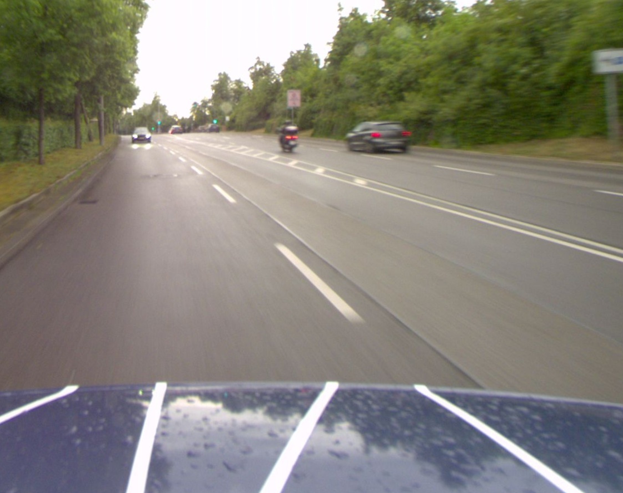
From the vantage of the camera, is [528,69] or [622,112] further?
[528,69]

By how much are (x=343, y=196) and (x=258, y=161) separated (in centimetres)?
993

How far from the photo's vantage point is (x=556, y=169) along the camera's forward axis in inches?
669

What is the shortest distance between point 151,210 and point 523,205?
6.95 m

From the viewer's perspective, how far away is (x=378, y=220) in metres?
9.22

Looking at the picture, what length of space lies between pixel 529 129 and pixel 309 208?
14307 mm

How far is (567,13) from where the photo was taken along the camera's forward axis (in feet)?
71.9

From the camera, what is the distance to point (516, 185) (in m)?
13.8

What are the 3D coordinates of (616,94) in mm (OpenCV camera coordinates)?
(9010, -4915, 18435)

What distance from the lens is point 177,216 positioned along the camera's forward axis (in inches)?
365

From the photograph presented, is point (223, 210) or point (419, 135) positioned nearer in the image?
point (223, 210)

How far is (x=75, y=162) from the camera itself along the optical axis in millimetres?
16102

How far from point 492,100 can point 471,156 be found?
2876mm

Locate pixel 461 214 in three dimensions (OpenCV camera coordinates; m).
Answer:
(2.37, -0.63, 9.85)

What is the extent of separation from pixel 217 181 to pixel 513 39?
15.1 m

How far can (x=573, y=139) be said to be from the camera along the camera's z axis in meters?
20.2

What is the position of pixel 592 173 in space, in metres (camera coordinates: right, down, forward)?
(7.23, -2.22, 16.48)

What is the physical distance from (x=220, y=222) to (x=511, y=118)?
16.7m

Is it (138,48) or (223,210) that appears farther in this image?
(138,48)

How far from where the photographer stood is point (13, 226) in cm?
706

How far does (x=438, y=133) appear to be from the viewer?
24912 millimetres

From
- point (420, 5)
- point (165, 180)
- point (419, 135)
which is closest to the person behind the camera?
point (165, 180)

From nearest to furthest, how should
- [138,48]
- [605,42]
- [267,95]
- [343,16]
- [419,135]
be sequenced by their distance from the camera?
[605,42] < [419,135] < [138,48] < [343,16] < [267,95]
